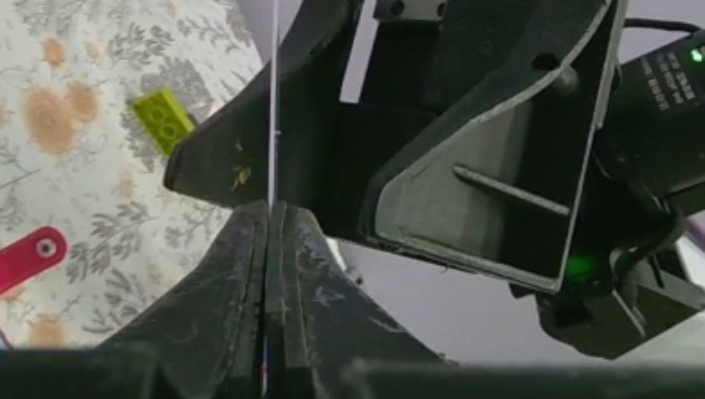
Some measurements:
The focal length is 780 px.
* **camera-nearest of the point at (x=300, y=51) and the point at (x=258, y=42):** point at (x=300, y=51)
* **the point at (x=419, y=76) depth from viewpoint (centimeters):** 28.5
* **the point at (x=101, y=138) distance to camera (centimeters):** 52.7
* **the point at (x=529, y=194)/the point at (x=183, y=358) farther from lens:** point at (x=529, y=194)
